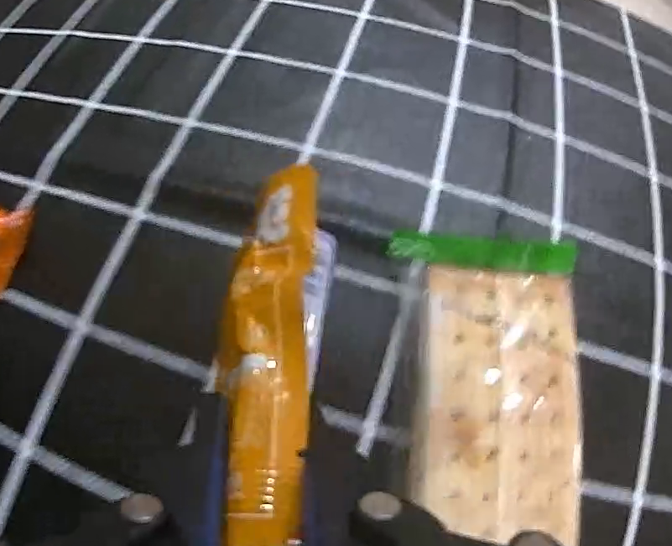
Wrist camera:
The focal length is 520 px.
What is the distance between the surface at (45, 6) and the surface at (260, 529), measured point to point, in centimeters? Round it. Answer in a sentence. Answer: The 3D distance between the surface at (45, 6) and the surface at (260, 529) comes to 30 centimeters.
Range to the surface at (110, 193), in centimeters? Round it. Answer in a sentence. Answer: In camera coordinates, the surface at (110, 193) has a depth of 18 centimeters.
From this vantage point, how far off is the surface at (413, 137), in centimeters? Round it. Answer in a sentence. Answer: Seen from the camera, the surface at (413, 137) lies at a depth of 20 centimeters.
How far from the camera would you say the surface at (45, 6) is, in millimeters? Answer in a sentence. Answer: The surface at (45, 6) appears at a camera distance of 237 millimeters.
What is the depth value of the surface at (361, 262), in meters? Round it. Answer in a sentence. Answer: From where the picture was taken, the surface at (361, 262) is about 0.17 meters away.
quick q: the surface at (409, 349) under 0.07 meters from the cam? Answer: No
